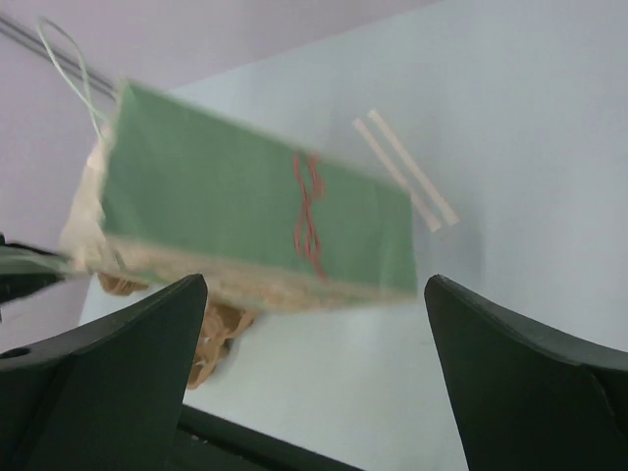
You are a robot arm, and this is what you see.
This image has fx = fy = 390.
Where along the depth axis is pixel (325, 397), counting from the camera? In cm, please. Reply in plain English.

Maybe 53.0 centimeters.

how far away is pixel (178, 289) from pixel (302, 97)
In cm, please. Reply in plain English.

It comes to 65.9 centimeters.

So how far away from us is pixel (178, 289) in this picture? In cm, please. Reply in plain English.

It's roughly 12.4 centimeters from the lens.

